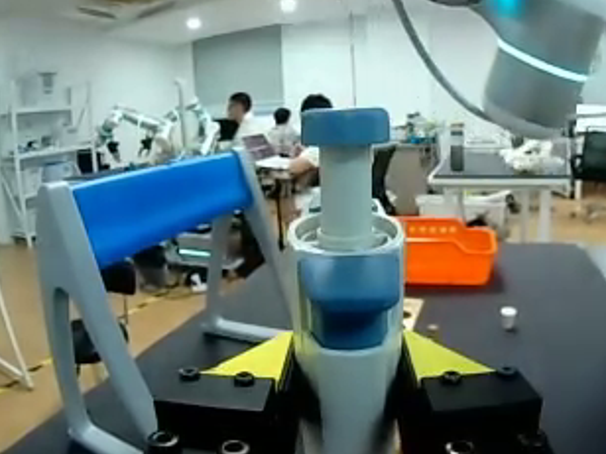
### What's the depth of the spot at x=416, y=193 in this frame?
4.09 m

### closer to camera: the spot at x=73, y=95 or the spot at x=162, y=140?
the spot at x=162, y=140

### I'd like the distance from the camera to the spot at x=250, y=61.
5.90 m

